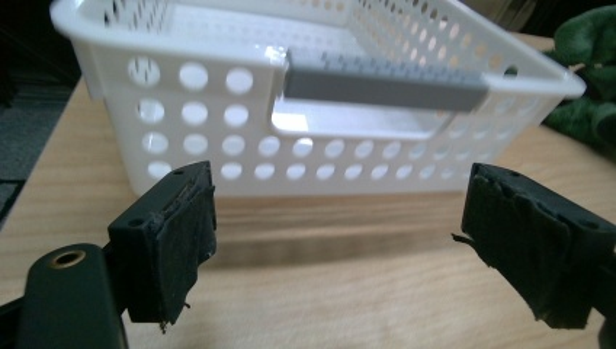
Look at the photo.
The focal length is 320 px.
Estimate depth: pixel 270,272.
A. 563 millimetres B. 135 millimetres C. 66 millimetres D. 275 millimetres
B.
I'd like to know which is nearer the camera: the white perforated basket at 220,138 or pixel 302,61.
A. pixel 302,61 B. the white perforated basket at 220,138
A.
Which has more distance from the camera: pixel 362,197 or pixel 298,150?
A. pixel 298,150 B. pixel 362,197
B.
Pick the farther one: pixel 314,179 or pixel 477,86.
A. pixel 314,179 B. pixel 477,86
A.
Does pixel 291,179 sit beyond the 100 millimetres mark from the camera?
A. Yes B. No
A.
